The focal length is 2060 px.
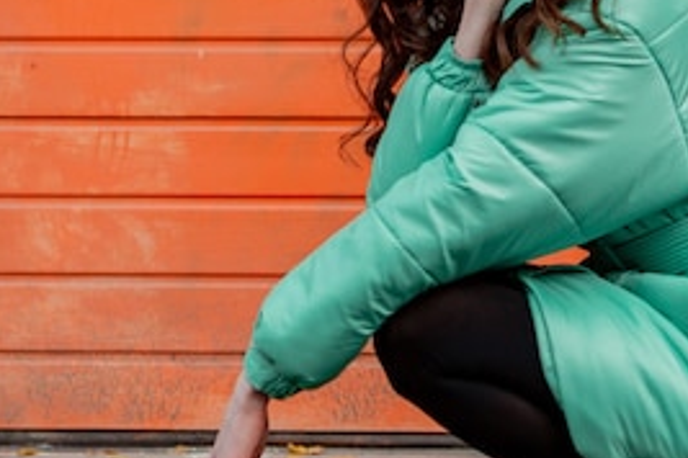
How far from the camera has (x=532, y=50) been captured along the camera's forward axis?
10.9 ft

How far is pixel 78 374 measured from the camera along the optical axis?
5760 mm

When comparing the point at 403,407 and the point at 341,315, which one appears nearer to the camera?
the point at 341,315

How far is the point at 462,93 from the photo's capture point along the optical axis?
342cm

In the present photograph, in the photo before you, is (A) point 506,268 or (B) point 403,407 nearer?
(A) point 506,268

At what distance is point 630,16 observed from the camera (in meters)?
3.29

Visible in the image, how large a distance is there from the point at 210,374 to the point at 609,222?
257 centimetres

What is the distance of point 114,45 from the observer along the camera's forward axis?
5692 millimetres

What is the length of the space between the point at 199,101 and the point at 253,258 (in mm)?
453

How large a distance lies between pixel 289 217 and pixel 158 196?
366 mm

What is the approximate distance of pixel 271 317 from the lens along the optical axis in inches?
129

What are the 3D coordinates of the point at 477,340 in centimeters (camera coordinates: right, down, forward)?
(21, 18, 330)

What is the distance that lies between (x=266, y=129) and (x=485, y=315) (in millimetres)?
2417

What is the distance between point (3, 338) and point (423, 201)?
2.76 meters

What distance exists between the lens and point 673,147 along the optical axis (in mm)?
3315

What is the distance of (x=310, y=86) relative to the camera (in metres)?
5.63

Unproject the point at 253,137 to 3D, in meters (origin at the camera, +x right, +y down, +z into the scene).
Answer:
(-0.24, -0.25, 5.65)

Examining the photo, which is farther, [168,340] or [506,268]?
[168,340]

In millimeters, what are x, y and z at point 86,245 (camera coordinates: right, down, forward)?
(-704, 46, 5730)

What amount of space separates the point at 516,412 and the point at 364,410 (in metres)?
2.42

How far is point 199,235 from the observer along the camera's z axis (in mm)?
5687
